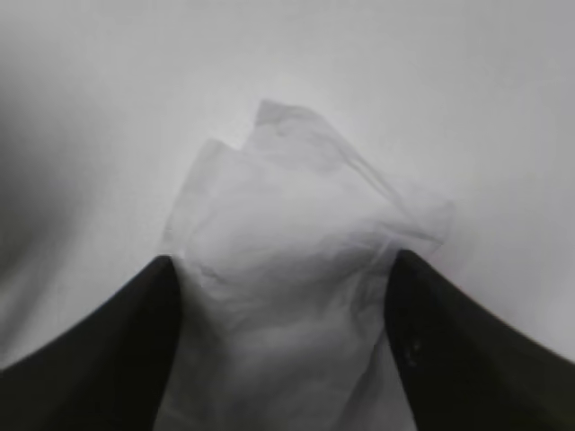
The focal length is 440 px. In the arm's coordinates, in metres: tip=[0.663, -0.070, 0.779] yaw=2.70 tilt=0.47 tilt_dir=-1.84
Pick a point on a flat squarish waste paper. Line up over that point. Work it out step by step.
Flat squarish waste paper: at (287, 260)
Spot straight below the gripper: (285, 291)
Offset right in the picture ≈ 0.001 m
Offset up in the picture ≈ 0.009 m
Picture right, in the arm's axes = (cos(yaw), sin(yaw)) = (cos(2.70), sin(2.70)) = (-0.904, 0.427)
Picture up, in the arm's axes = (-sin(yaw), cos(yaw)) = (-0.427, -0.904)
Move = offset right × picture right + offset up × picture up = 0.001 × (-0.904, 0.427) + 0.009 × (-0.427, -0.904) = (-0.005, -0.008) m
New position = tip + move = (0.663, -0.070) + (-0.005, -0.008) = (0.658, -0.078) m
Length of the move = √((-0.005)² + (-0.008)²) = 0.009 m
Lined up already (within 0.02 m)? 0.009 < 0.02, so yes
